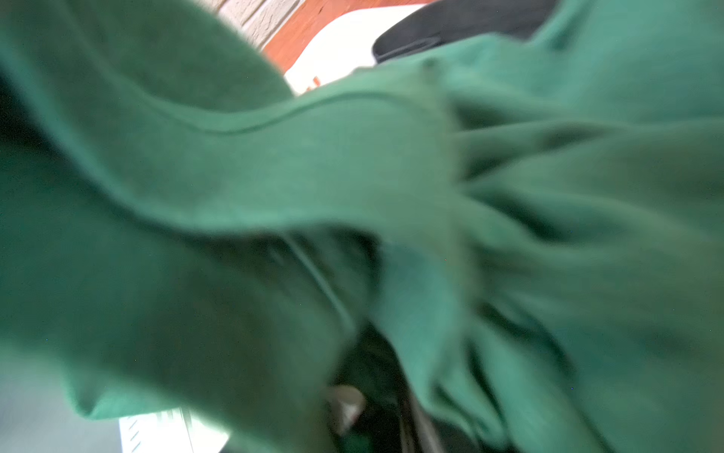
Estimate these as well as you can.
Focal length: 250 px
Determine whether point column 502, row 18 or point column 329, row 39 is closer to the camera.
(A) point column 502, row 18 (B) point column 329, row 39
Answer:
(A)
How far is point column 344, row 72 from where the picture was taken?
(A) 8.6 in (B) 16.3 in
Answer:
(A)
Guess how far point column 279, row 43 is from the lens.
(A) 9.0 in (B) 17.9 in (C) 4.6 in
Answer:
(B)
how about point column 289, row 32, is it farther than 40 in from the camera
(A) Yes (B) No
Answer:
(B)
